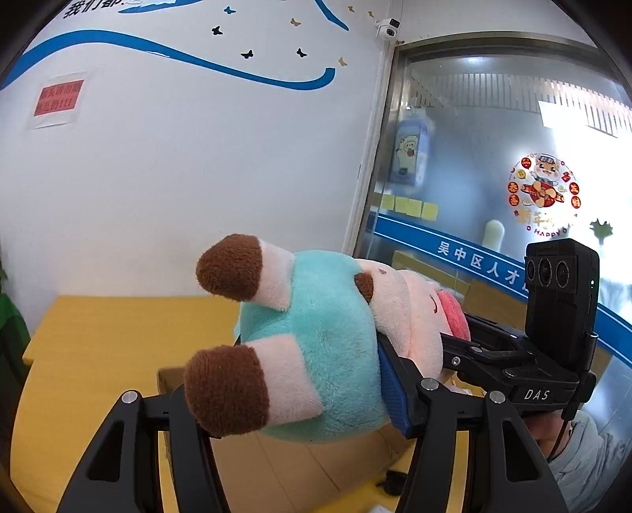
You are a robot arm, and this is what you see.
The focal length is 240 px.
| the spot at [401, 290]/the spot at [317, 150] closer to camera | The spot at [401, 290] |
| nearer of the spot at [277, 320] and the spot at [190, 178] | The spot at [277, 320] |
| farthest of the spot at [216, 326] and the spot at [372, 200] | The spot at [372, 200] |
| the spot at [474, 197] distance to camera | 75.1cm |
